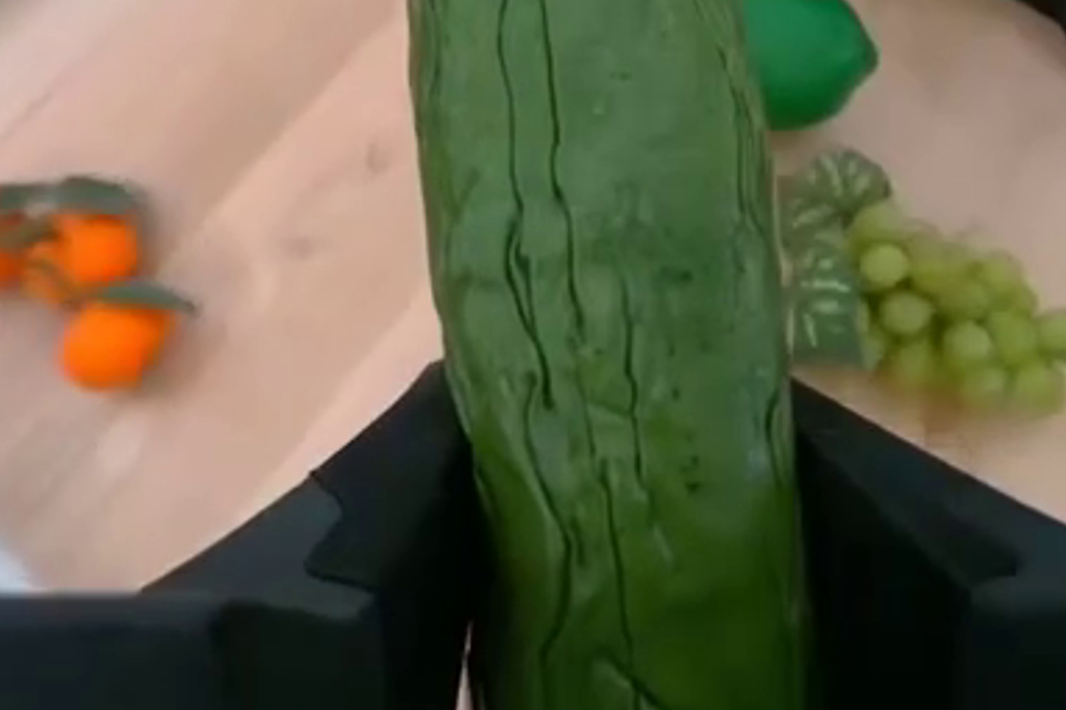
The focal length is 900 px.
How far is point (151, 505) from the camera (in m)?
0.346
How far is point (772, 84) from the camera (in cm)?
37.2
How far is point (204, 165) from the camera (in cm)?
39.6
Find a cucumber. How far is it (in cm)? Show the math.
Position in the image: (597, 204)
Edges: (429, 247), (773, 213)
Apparent size = √((773 - 429)² + (247 - 213)²) = 346 px
Physical size ≈ 3.3 cm
Distance from the camera = focal length · physical size / apparent size = 900 · 3.3 / 346 = 8.6 cm
